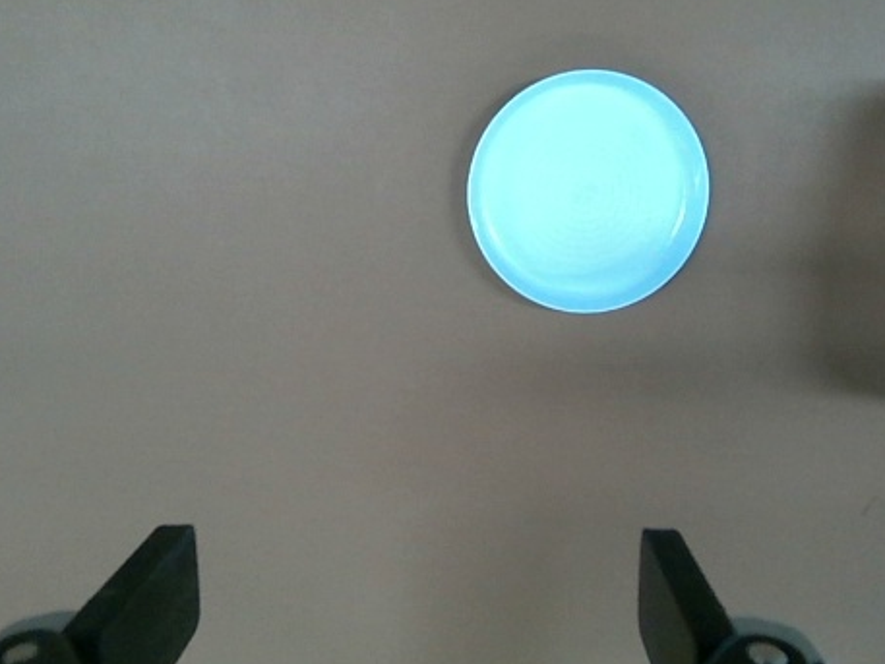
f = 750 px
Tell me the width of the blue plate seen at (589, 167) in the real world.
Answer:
18.4 cm
